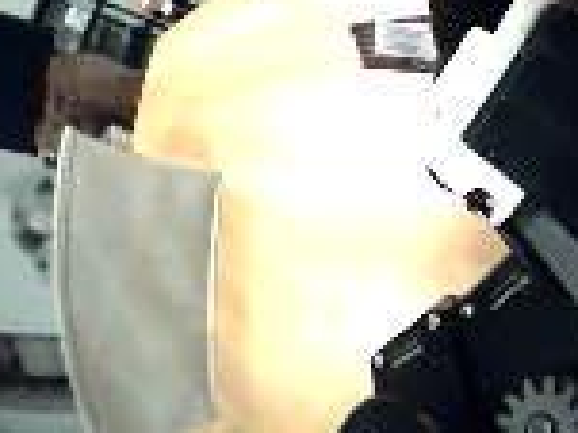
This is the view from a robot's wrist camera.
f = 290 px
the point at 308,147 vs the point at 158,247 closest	the point at 308,147
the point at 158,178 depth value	27 centimetres
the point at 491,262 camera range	13 centimetres
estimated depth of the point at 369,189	18 centimetres
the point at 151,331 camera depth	29 centimetres
